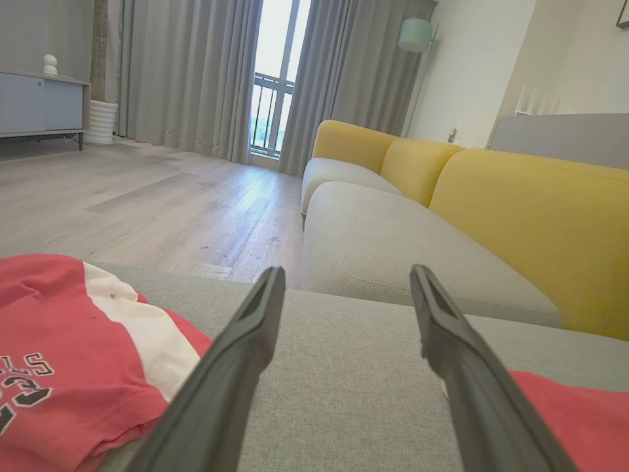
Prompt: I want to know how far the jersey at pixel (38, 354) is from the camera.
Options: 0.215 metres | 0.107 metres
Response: 0.215 metres

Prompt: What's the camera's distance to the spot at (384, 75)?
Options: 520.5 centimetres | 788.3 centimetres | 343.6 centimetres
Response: 343.6 centimetres

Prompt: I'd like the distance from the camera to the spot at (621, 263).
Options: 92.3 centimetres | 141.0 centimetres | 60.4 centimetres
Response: 60.4 centimetres

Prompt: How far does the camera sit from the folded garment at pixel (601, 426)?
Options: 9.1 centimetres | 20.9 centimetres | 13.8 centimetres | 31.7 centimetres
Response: 20.9 centimetres

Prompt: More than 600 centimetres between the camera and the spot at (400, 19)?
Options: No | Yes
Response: No

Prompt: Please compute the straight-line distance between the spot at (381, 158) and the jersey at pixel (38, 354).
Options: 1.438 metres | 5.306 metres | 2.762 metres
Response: 2.762 metres

